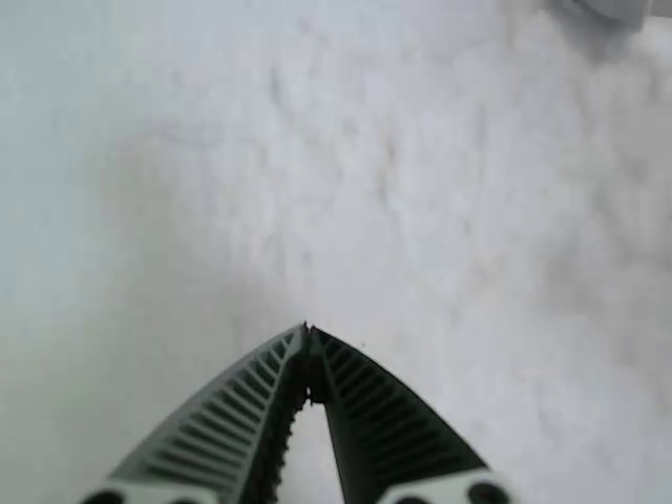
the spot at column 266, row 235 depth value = 6.2 in.
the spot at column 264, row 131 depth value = 6.3 in.
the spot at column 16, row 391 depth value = 6.8 in.
